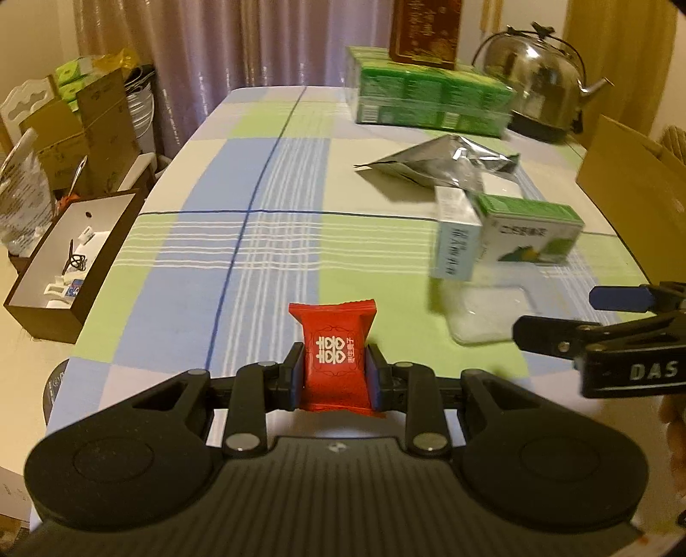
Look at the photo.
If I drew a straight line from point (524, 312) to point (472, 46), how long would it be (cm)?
~115.0 cm
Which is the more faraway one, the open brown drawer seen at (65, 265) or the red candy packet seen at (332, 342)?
The open brown drawer, it's more distant.
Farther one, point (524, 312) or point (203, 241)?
My answer is point (203, 241).
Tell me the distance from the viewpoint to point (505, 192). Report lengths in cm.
28.1 cm from the camera.
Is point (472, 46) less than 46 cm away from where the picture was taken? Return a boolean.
false
